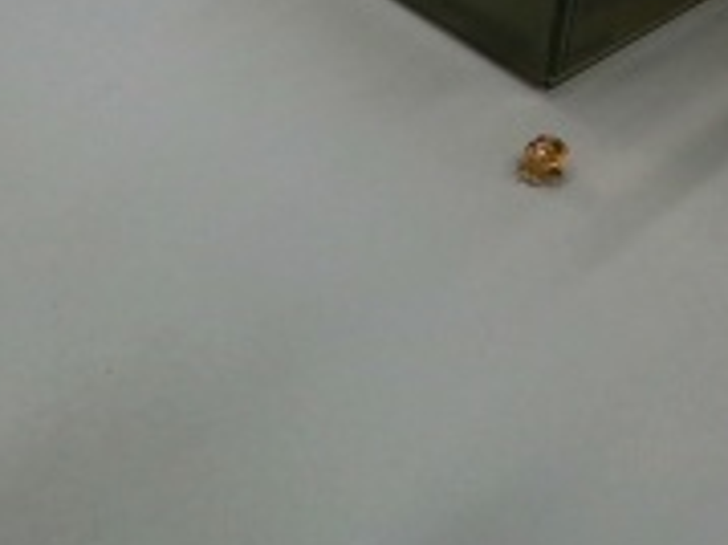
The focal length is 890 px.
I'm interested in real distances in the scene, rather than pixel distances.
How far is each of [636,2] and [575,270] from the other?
99 mm

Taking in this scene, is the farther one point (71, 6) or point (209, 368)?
point (71, 6)

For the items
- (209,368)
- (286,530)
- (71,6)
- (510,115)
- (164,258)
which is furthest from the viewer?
(71,6)

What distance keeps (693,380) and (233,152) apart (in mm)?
137

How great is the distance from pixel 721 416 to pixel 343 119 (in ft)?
0.44

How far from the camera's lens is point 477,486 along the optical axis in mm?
184

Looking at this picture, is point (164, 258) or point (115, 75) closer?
point (164, 258)

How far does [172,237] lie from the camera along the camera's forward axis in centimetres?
23.2

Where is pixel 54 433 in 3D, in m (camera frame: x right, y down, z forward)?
(-0.069, 0.036, 0.193)

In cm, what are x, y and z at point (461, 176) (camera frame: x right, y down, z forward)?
(2.7, -2.7, 24.7)

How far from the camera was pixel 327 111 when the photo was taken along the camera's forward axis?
266 mm

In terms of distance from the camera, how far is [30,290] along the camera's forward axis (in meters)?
0.22

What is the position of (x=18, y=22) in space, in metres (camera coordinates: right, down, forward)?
(-0.120, -0.087, 0.301)

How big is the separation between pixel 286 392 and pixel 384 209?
0.06m

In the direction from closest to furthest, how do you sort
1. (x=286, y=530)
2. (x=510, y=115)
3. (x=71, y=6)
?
(x=286, y=530)
(x=510, y=115)
(x=71, y=6)

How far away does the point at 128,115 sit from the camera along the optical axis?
10.51 inches

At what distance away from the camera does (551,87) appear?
0.27 m

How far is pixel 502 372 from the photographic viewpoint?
0.667ft

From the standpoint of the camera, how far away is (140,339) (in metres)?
0.21

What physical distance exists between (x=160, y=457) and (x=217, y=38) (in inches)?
6.18

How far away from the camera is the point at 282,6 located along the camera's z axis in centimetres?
30.4

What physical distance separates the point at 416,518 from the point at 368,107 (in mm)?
133

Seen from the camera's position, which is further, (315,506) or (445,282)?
(445,282)
